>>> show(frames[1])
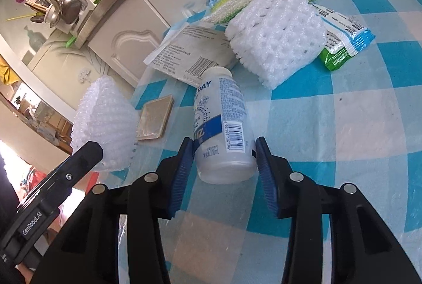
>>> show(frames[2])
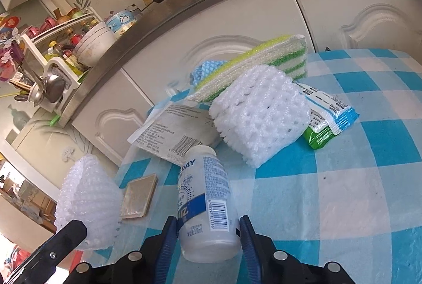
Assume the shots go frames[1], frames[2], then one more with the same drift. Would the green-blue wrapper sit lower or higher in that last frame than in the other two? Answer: Lower
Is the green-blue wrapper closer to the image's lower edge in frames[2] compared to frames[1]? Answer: Yes
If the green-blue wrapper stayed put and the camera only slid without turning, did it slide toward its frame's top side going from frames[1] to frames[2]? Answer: Yes
